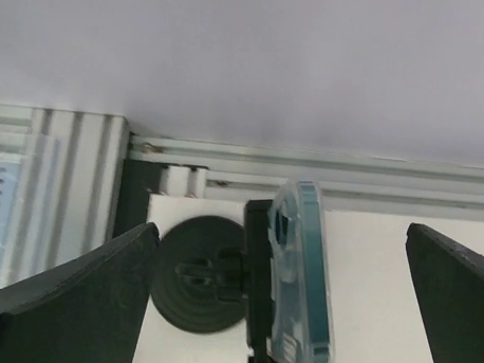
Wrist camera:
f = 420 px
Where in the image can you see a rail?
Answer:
(422, 184)
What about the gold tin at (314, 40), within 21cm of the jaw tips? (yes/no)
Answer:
I can't tell, because I don't see any gold tin.
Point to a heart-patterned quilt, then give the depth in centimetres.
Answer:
I can't find the heart-patterned quilt in this picture.
